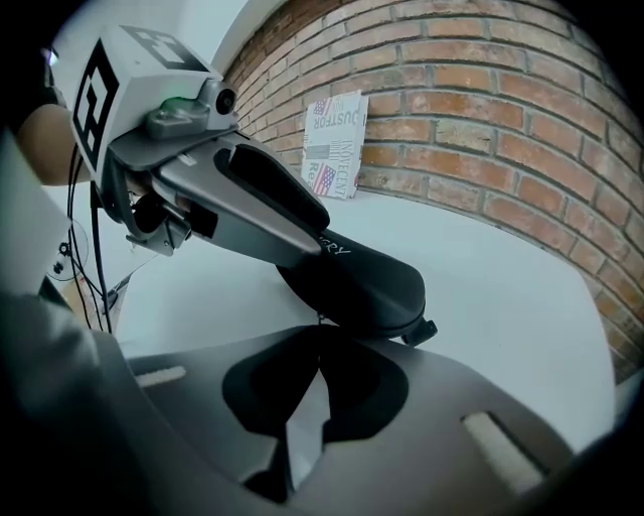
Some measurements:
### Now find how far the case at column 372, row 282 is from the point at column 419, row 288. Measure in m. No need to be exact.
about 0.03 m

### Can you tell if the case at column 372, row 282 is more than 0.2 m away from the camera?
no

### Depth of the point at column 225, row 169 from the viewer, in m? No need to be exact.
about 0.07 m

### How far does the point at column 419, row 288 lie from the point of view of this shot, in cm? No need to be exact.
about 9 cm

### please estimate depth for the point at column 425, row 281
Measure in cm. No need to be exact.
about 15 cm

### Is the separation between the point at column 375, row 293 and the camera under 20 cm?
yes

